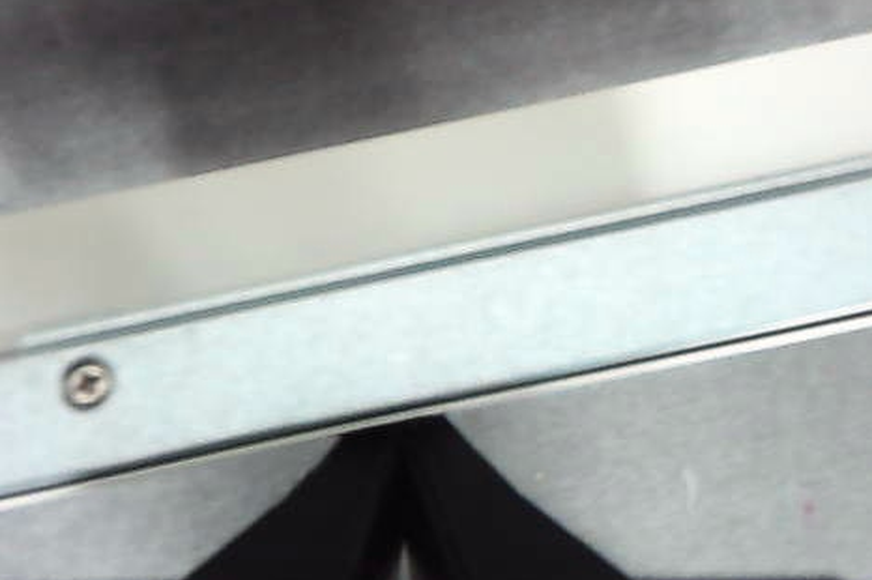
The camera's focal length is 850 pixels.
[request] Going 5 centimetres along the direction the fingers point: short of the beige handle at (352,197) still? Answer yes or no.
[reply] No.
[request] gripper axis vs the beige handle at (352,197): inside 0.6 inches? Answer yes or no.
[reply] No.
